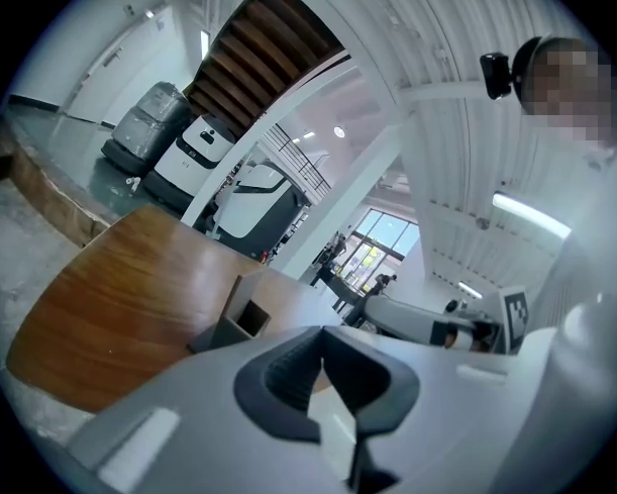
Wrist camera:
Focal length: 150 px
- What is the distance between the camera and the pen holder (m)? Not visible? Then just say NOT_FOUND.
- 0.25 meters.
